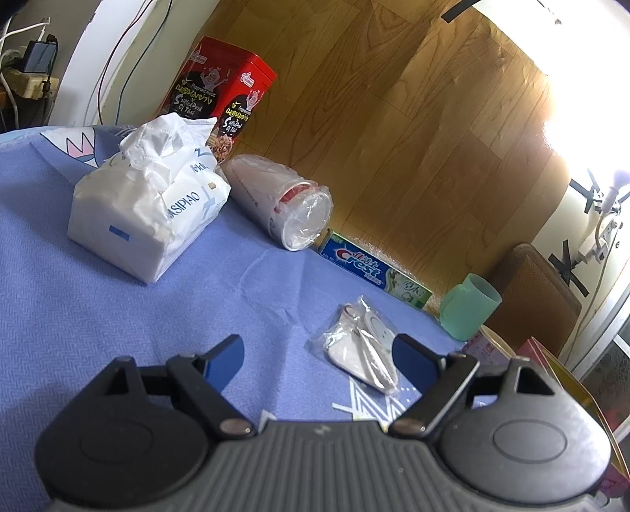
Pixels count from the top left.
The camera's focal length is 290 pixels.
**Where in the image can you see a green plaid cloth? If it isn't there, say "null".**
null

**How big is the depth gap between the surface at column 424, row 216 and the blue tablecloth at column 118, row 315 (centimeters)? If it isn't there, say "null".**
34.7

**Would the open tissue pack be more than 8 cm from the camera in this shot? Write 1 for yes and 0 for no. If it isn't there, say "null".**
1

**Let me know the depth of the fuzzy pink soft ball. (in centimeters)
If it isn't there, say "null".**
null

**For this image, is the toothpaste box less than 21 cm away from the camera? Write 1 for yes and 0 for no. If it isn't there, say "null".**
0

